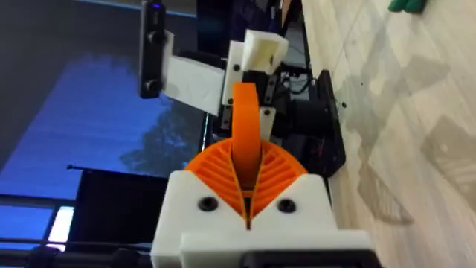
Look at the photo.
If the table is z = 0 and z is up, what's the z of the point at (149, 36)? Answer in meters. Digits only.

0.297

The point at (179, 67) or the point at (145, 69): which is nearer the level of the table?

point at (179, 67)

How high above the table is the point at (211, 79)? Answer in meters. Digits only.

0.213

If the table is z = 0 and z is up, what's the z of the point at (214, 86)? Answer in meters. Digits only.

0.207

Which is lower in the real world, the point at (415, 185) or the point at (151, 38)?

point at (415, 185)

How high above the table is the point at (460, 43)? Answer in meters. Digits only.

0.000

